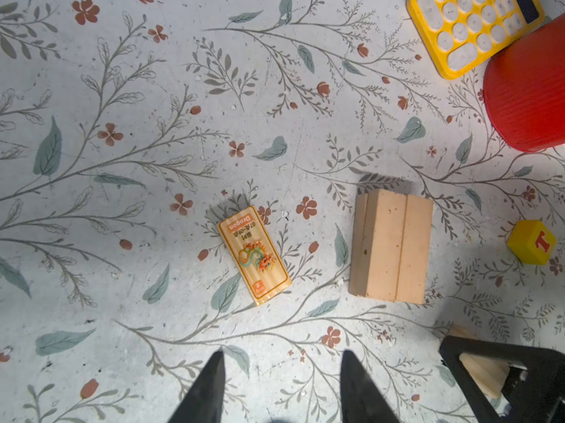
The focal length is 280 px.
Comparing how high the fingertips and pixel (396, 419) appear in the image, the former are higher.
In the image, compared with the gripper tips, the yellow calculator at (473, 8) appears higher.
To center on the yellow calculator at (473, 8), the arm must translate right.
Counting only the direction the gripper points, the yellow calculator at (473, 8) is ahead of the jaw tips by 25.3 cm.
